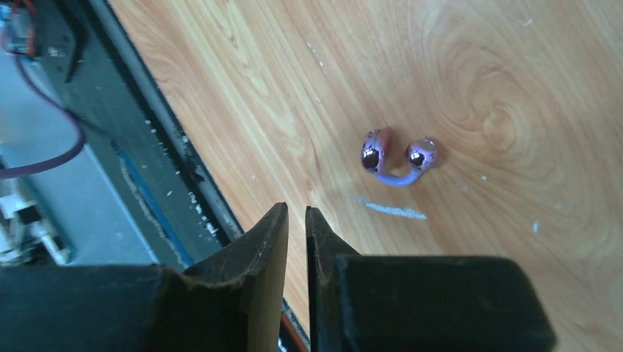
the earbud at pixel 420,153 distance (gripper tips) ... 6.2 cm
